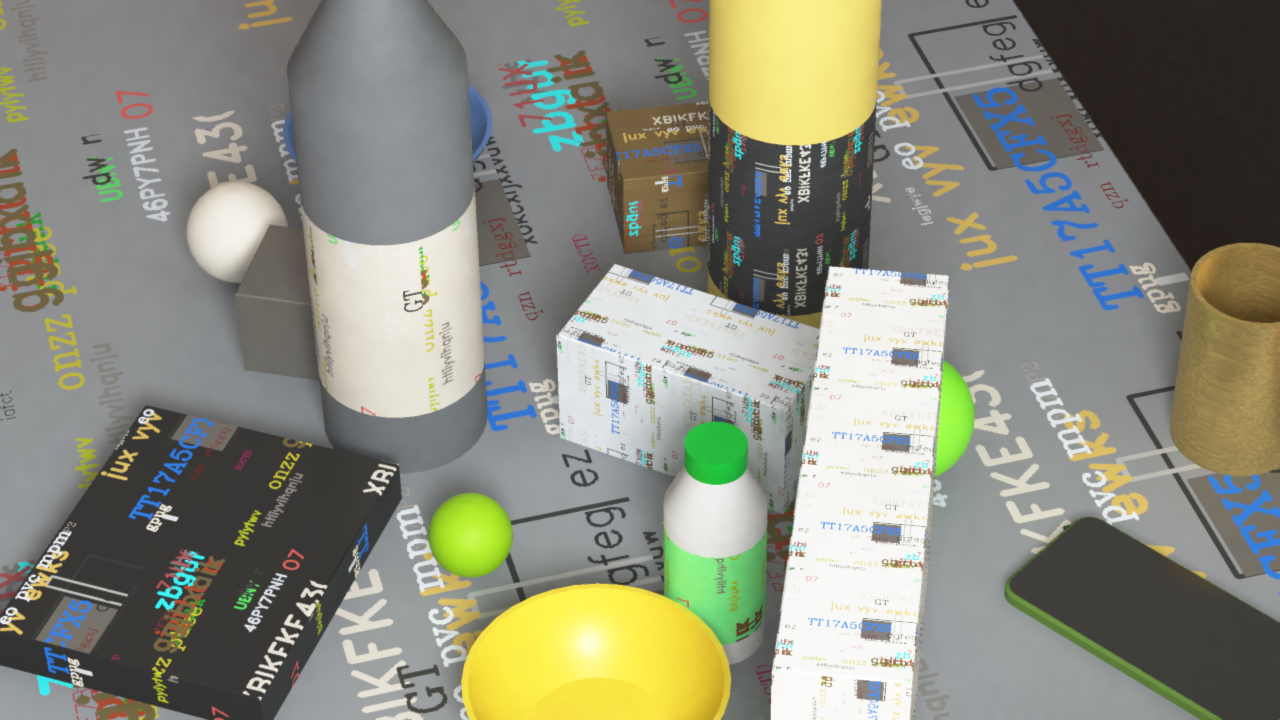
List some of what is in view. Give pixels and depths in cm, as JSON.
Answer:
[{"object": "ball", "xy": [231, 228], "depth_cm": 169.3}]

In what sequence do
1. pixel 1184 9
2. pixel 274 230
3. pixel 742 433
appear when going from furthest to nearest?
pixel 1184 9 → pixel 274 230 → pixel 742 433

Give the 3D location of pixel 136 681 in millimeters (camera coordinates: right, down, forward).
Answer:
(-244, 156, 1482)

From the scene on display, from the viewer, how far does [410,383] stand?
1572mm

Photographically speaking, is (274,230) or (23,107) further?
(23,107)

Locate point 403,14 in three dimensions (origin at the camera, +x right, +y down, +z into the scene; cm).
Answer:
(-11.2, -16.4, 145.4)

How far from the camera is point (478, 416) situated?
63.87 inches

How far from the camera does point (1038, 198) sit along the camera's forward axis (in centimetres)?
178.2

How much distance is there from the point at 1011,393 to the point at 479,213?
0.335 meters

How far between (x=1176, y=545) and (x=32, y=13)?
0.818m

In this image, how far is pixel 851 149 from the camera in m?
1.584

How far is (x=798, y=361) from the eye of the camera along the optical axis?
5.136 ft

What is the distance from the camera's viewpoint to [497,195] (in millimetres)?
1790

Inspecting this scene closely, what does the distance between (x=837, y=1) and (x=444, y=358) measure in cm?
27.1

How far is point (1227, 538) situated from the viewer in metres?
1.570

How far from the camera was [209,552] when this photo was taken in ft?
5.029

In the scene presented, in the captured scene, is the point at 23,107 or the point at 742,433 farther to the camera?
the point at 23,107

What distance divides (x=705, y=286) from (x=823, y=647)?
49.8 centimetres
